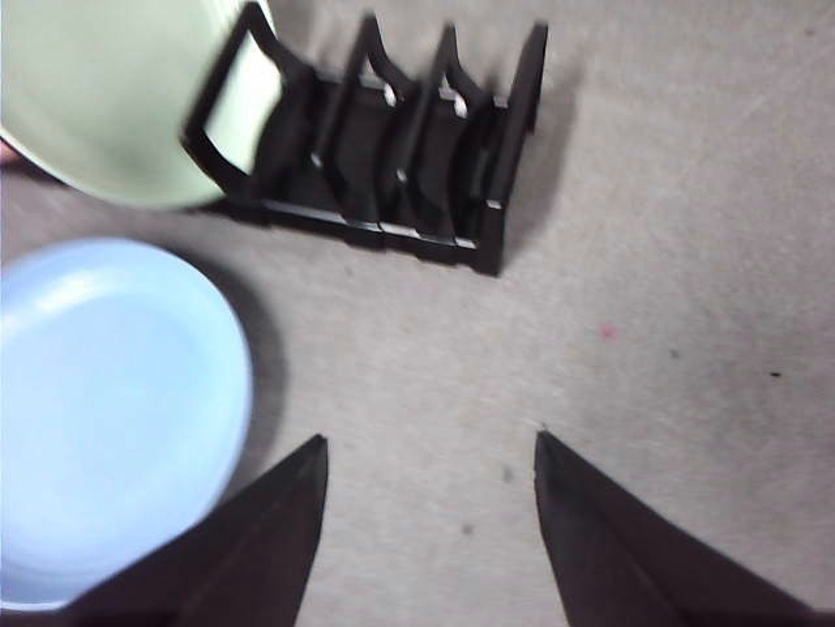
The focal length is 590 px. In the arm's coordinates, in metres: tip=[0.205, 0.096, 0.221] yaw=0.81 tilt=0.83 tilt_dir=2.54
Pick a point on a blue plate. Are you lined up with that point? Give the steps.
Blue plate: pixel (111, 406)
Spot straight below the gripper: (489, 535)
Offset right in the image ≈ -0.209 m
Offset up in the image ≈ 0.066 m
Image right, in the arm's axes = (cos(yaw), sin(yaw)) = (cos(0.81), sin(0.81)) = (0.689, 0.724)
Image up, in the arm's axes = (-sin(yaw), cos(yaw)) = (-0.724, 0.689)
Move = offset right × image right + offset up × image up = -0.209 × (0.689, 0.724) + 0.066 × (-0.724, 0.689) = (-0.192, -0.106) m
New position = tip + move = (0.205, 0.096) + (-0.192, -0.106) = (0.013, -0.010) m
Distance to move = √((-0.192)² + (-0.106)²) = 0.219 m
Lined up (within 0.02 m)? 0.219 ≥ 0.02, so no
